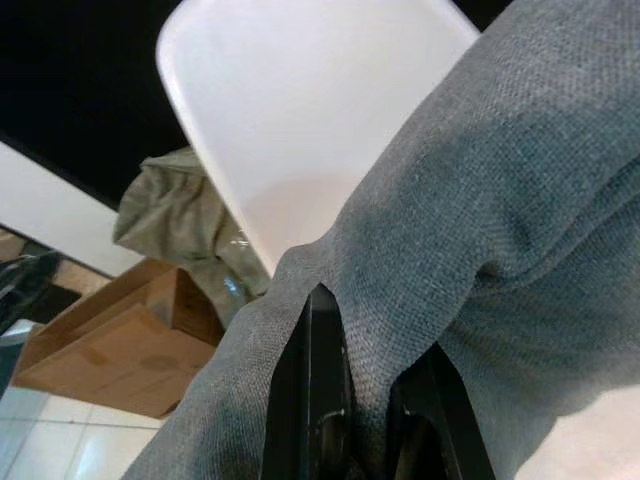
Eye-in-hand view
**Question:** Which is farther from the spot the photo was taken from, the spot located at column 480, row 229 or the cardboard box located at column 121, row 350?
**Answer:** The cardboard box.

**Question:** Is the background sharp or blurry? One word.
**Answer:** Blurry

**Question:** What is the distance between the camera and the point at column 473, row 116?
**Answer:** 7.4 cm.

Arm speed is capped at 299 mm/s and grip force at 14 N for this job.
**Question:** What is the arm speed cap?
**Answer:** The arm speed cap is 299 mm/s.

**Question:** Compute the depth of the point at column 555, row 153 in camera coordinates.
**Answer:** 6.6 cm.

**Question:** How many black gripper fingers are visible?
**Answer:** There are two black gripper fingers.

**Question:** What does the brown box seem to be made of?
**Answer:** It seems to be made of cardboard.

